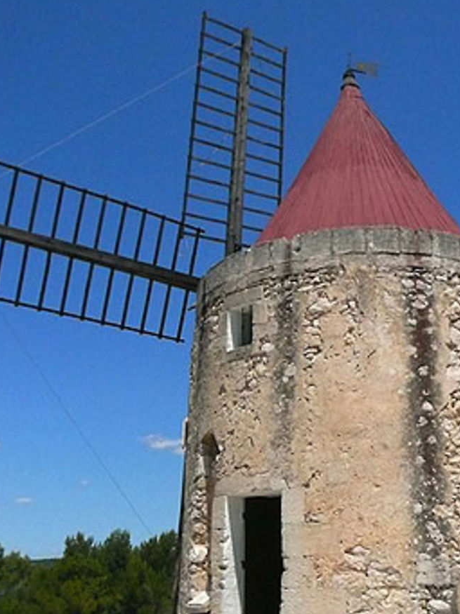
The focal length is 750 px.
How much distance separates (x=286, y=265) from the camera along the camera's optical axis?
7670 mm

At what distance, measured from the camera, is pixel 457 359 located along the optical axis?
710cm

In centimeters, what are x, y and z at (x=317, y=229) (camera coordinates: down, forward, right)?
(-80, 789, 92)

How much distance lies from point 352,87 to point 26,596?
845 cm

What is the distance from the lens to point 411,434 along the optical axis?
6.72 m

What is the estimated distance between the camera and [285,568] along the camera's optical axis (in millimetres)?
6605

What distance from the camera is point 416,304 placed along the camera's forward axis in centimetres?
721

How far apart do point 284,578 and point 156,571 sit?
9.22 m

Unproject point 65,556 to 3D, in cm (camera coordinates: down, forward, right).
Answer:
(489, 1452, -323)

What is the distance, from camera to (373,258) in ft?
24.2

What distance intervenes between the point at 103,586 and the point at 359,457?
345 inches

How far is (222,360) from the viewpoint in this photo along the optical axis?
7.92 metres

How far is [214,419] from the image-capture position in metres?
7.78

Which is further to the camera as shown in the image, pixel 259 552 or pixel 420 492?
pixel 259 552

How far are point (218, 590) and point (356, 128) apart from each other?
5710 mm

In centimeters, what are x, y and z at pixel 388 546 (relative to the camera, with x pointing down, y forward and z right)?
(208, 637, 137)

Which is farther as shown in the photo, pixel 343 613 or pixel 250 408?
pixel 250 408

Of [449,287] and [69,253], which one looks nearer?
[449,287]

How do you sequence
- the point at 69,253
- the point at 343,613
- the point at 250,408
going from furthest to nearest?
the point at 69,253
the point at 250,408
the point at 343,613

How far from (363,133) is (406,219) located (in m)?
1.78

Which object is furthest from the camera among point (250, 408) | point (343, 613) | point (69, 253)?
point (69, 253)

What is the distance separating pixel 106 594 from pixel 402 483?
28.5 feet

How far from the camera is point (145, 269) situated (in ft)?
33.1
